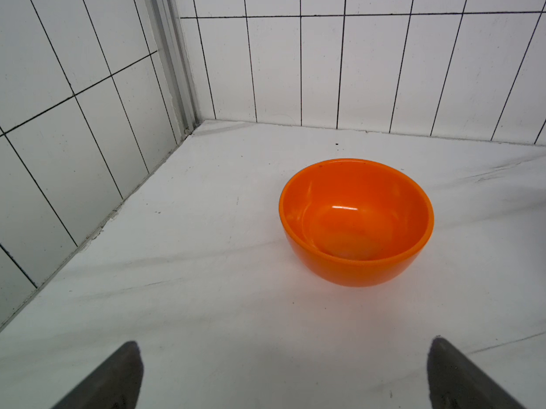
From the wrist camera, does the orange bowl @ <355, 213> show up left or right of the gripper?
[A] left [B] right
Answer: B
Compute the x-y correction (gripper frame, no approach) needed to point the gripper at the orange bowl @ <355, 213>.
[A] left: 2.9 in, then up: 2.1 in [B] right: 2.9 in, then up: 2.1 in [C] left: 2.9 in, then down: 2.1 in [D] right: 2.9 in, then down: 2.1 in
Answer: D
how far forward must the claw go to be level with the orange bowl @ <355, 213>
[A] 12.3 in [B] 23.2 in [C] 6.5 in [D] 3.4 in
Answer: C
